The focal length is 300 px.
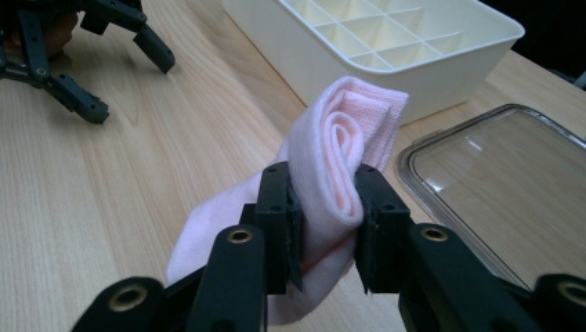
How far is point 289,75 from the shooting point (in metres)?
0.287

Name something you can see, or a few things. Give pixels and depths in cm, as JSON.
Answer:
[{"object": "rolled pink cloth", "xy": [332, 166], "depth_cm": 8.4}]

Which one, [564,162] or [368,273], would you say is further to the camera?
[564,162]

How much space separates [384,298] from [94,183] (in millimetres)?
209

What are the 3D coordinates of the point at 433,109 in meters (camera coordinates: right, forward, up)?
(0.133, 0.283, 0.053)

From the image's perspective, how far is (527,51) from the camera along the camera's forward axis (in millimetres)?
1281

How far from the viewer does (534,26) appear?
123.7 cm

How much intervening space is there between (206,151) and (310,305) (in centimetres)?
17.6

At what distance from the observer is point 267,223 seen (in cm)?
7.1

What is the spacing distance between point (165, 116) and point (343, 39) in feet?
0.604

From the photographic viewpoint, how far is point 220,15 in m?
0.384

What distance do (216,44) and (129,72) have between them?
0.098 metres

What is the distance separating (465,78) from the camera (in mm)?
263

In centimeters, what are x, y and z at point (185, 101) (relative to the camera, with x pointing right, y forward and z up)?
(-9.7, 27.4, 5.8)

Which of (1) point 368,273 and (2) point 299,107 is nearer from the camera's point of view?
(1) point 368,273

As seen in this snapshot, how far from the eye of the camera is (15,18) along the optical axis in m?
0.209

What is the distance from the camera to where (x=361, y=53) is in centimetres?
27.9

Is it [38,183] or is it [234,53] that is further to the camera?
[234,53]
